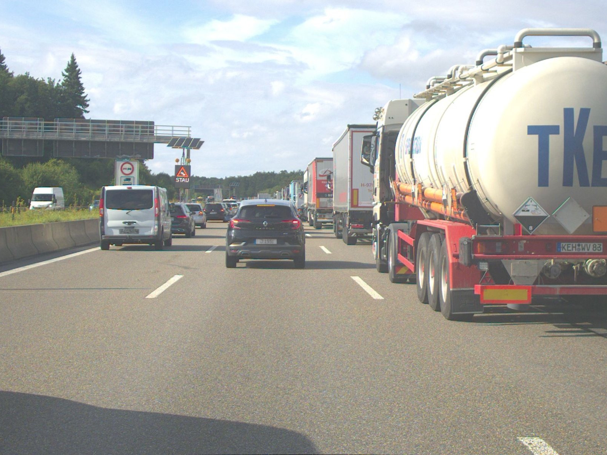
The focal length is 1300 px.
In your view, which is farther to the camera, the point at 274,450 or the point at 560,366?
the point at 560,366

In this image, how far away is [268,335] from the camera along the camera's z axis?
14.6 metres

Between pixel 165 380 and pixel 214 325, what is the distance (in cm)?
474

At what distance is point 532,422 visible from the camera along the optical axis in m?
9.07

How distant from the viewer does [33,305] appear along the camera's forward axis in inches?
733

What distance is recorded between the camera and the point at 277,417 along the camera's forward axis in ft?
30.5

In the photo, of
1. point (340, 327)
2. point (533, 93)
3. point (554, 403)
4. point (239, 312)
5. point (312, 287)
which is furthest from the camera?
point (312, 287)

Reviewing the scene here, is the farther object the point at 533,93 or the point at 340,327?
the point at 340,327

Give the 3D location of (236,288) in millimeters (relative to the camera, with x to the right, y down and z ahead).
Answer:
(-1158, 1042, 22336)

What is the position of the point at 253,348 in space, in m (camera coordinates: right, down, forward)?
(-0.51, 1.22, 13.21)

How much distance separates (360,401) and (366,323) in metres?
6.13

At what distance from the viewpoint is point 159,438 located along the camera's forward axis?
8446mm

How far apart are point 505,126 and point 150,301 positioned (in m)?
6.96

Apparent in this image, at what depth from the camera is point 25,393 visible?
10.3m

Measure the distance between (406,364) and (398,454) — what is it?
428 cm

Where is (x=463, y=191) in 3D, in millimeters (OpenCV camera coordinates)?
(2236, -504, 18161)

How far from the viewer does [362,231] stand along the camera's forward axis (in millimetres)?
44891

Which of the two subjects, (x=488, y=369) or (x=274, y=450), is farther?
(x=488, y=369)

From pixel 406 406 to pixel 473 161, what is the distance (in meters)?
5.94

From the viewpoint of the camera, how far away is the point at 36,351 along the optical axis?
1307 centimetres

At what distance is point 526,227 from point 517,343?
1.48 m

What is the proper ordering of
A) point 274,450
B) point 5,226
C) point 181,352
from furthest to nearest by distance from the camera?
1. point 5,226
2. point 181,352
3. point 274,450

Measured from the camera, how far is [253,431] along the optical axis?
867cm
